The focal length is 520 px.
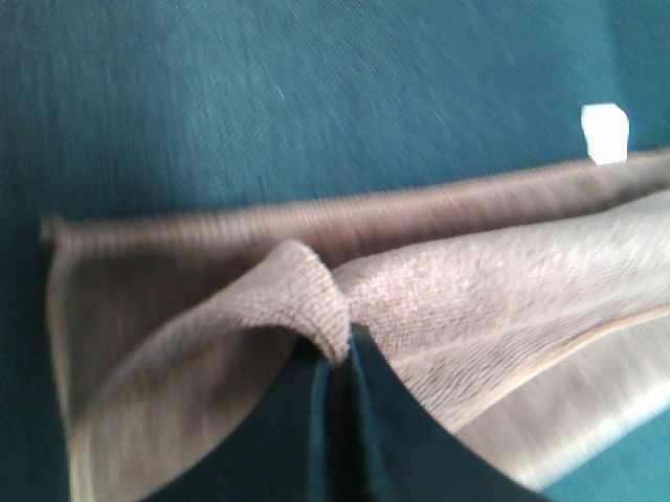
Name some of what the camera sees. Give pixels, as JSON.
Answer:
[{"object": "towel", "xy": [470, 283]}]

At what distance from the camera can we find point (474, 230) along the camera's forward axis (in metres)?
0.217

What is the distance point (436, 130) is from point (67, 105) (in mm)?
135

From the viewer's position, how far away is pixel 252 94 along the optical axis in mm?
172

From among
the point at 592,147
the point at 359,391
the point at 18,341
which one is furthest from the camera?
the point at 592,147

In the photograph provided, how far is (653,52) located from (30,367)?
0.345m

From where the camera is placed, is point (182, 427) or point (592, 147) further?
point (592, 147)

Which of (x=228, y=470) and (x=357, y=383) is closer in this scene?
(x=228, y=470)

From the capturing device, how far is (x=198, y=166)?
0.525 feet

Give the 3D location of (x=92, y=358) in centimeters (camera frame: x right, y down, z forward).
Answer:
(-6.5, 3.5, 14.0)

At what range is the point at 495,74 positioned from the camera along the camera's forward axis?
0.234 m

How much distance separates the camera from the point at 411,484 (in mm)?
61

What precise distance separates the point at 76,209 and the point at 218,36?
0.071 m

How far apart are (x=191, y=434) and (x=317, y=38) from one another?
0.448ft

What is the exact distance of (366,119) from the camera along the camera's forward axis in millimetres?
195

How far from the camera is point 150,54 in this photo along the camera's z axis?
156 mm

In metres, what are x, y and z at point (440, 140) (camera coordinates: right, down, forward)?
(0.044, -0.036, 0.213)

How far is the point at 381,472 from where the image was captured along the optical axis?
6.5 cm
